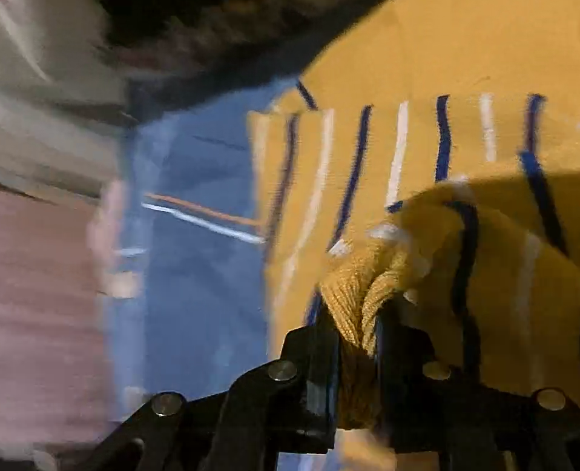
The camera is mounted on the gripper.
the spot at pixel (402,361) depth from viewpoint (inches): 3.3
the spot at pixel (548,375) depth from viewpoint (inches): 3.6
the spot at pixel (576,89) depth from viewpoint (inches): 3.7
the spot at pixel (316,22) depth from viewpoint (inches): 7.2
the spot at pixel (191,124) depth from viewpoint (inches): 11.2
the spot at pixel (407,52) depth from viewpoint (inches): 5.7
